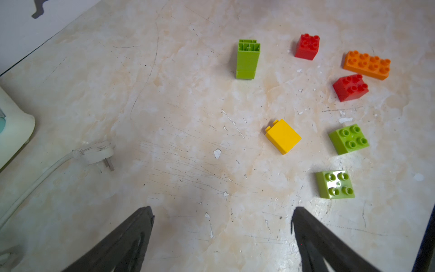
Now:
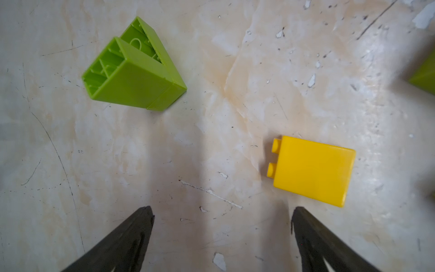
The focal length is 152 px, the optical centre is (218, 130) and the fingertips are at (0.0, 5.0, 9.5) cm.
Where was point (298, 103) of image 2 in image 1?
[291, 116]
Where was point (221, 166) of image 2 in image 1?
[246, 117]
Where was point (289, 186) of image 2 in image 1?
[272, 135]
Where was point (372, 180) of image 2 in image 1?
[299, 157]
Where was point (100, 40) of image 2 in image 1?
[225, 30]
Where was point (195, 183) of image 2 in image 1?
[229, 116]
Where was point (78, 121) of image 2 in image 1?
[184, 48]
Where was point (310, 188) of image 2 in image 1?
[280, 141]
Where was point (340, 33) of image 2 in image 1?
[318, 106]
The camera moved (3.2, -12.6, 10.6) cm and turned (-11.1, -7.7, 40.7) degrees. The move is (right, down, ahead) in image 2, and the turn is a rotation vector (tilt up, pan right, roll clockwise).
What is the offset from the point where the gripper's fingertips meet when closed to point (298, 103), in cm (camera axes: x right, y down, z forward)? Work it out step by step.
Match in image 1: (291, 116)
Lens distortion: small
Without the rotation = (291, 116) rotated by (11.1, 7.7, -40.7) degrees = (280, 26)
Shift in y = 26 - 103 = -77 px
Pixels from centre = 26 - 130 = -104 px
Depth = (focal length × move down - pixels from centre × move ahead) / shift = (152 × (-12.6) - (-104) × 10.6) / (-77) = (-1915.2 - (-1102.4)) / (-77) = -812.8 / (-77) = 10.6 cm
Right of the camera ≈ 5.6 cm
Down from the camera ≈ -1.7 cm
Offset = (right, down, depth) - fingertips = (5.6, -1.7, 10.6) - (0.0, 5.0, 9.5) = (5.6, -6.7, 1.1) cm
Between the fingers? no
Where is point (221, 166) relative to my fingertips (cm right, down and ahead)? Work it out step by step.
Match in image 1: (246, 117)
Lens distortion: small
Without the rotation = (246, 117) rotated by (11.1, 7.7, -40.7) degrees = (241, 64)
Shift in y = 64 - 166 = -102 px
Pixels from centre = 64 - 130 = -66 px
Depth = (focal length × move down - pixels from centre × move ahead) / shift = (152 × (-12.6) - (-66) × 10.6) / (-102) = (-1915.2 - (-699.6)) / (-102) = -1215.6 / (-102) = 11.9 cm
Right of the camera = (x - centre x) × depth / focal length = (221 - 218) × 11.9 / 152 = 0.2 cm
Down from the camera = (y - centre y) × depth / focal length = (166 - 130) × 11.9 / 152 = 2.8 cm
Offset = (right, down, depth) - fingertips = (0.2, 2.8, 11.9) - (0.0, 5.0, 9.5) = (0.2, -2.2, 2.4) cm
Between the fingers? no
